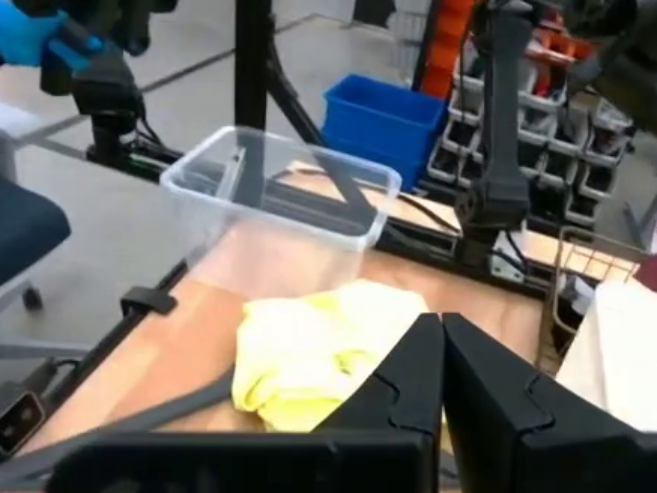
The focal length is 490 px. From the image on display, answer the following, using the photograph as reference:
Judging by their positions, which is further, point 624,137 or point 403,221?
point 624,137

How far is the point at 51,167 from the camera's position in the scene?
2339 millimetres

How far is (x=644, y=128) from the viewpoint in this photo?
411 mm

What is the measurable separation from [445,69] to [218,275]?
7.288ft

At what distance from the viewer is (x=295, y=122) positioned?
68.2cm

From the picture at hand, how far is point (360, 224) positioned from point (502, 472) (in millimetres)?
651

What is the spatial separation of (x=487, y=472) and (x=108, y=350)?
0.565 metres

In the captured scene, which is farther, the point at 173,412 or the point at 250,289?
the point at 250,289

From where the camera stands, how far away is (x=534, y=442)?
0.052m

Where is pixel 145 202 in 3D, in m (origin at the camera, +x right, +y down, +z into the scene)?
(-0.782, -0.191, 2.213)

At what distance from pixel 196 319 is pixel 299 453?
0.598 metres

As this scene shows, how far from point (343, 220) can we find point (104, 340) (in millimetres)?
338

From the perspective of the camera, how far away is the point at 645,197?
273.5 cm

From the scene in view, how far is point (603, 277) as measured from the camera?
0.759 m

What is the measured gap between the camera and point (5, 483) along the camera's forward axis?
43.4 cm

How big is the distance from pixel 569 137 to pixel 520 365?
2.333m

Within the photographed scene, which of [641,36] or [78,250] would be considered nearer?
[641,36]

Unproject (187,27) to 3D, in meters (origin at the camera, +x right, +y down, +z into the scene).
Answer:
(-1.093, -1.716, 3.973)

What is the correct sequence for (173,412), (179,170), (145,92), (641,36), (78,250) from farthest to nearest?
(145,92) → (78,250) → (179,170) → (173,412) → (641,36)

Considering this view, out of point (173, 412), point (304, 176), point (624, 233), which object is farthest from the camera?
point (624, 233)

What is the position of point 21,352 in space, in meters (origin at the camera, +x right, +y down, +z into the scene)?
(-0.817, 0.286, 1.407)

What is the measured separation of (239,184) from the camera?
73.0cm

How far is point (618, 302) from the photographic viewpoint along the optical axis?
1.327 feet
